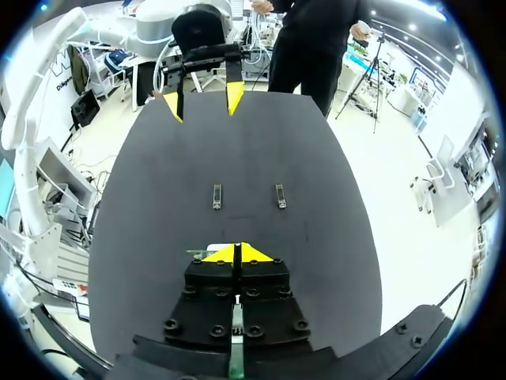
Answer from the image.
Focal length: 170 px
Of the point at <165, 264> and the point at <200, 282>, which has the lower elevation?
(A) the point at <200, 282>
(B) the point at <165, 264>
B

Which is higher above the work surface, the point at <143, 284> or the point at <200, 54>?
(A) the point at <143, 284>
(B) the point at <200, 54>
B

